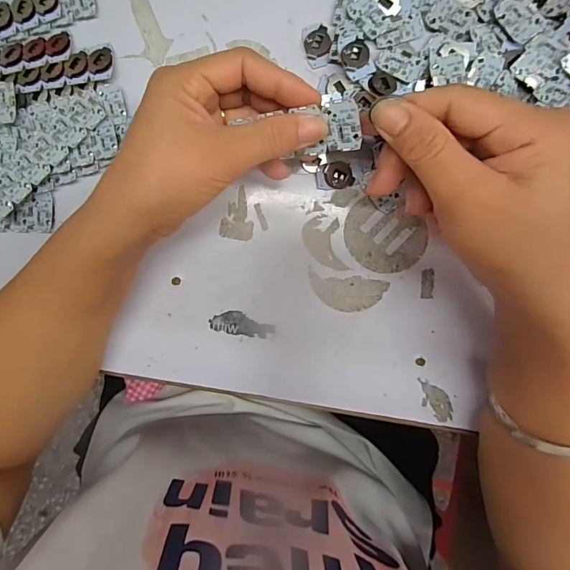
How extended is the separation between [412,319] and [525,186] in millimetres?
130

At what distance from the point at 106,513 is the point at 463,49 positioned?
0.359 metres

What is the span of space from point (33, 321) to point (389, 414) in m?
0.238

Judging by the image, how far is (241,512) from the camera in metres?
0.245

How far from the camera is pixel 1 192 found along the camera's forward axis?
241mm

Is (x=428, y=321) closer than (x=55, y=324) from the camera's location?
No

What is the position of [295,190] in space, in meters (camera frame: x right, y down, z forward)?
(0.004, -0.069, 0.279)

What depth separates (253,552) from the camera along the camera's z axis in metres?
0.216

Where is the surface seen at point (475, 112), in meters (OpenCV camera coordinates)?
(0.082, -0.080, 0.187)

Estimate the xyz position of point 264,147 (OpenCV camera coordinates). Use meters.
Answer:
(-0.012, -0.072, 0.197)

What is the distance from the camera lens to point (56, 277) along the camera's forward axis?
20.3 cm

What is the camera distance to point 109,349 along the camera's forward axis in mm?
282

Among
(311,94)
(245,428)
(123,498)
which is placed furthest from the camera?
(245,428)

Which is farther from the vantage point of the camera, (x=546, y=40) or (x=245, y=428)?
(x=245, y=428)

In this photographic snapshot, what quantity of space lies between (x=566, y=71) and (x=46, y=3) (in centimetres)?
34.9

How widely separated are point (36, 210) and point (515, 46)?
34.7 cm

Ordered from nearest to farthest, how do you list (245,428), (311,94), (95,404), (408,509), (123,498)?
(311,94)
(123,498)
(245,428)
(408,509)
(95,404)

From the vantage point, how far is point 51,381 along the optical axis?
0.230 metres

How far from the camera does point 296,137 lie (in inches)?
8.01

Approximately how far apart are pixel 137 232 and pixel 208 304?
0.313 feet

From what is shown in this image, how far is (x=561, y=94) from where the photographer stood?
26.5cm

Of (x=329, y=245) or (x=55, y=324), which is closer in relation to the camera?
(x=55, y=324)

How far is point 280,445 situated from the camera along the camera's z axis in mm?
347
